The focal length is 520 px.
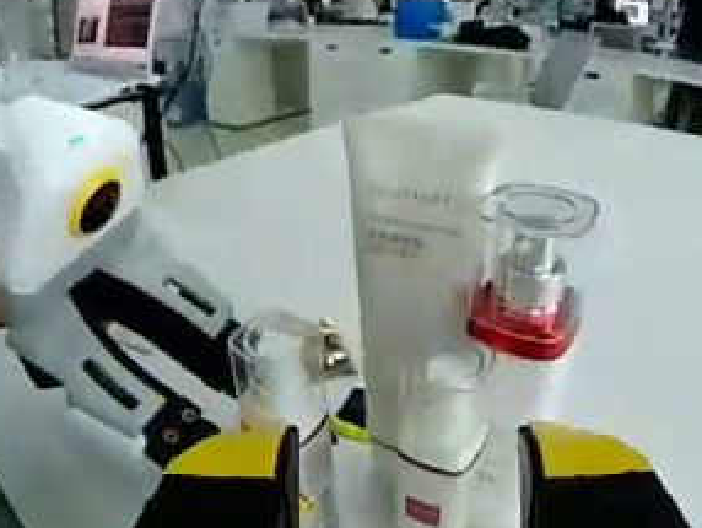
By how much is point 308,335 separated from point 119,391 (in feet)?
0.247

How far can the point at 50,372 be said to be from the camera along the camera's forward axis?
0.550 feet

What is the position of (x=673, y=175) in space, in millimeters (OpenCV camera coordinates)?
(482, -123, 665)

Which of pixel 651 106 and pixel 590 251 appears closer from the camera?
pixel 590 251

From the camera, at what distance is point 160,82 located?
27.70 inches

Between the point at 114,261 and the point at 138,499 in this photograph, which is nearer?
the point at 114,261

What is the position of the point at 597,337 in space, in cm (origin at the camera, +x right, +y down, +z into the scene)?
(18.1, 5.9, 35.5)

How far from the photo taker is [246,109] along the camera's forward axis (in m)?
3.687

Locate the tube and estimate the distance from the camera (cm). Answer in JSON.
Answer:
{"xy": [423, 286], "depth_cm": 19.4}

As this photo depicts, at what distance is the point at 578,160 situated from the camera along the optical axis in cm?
72.7

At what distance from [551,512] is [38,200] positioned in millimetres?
163

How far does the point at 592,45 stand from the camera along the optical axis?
1.815 metres

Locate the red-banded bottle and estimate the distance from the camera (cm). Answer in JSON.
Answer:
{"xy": [526, 273], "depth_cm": 16.3}

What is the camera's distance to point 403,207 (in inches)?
7.40

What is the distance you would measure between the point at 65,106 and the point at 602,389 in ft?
1.090

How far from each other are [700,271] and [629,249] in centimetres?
7.9

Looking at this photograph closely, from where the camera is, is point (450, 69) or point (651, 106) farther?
point (450, 69)

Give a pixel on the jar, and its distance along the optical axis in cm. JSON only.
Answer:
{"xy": [273, 376], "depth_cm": 17.4}

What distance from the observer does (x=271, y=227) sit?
550mm

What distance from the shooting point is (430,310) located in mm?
197
